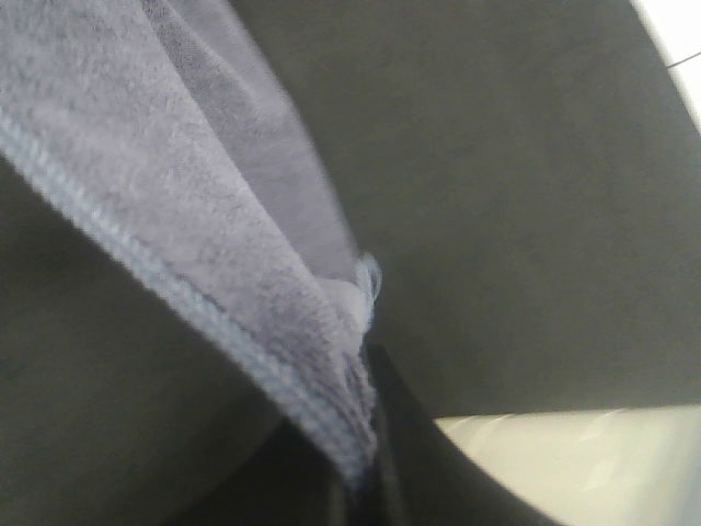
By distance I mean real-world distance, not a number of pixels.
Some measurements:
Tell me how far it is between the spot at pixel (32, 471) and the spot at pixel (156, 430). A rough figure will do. 46mm
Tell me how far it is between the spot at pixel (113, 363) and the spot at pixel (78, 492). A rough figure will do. 48mm
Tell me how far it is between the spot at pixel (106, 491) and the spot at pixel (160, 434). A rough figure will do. 28mm
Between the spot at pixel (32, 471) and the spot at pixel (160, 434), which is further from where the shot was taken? the spot at pixel (160, 434)
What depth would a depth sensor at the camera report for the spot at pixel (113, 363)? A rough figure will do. 226mm
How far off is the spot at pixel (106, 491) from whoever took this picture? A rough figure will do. 211mm
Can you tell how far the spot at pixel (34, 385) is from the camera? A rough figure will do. 207mm
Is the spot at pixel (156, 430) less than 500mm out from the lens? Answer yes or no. yes
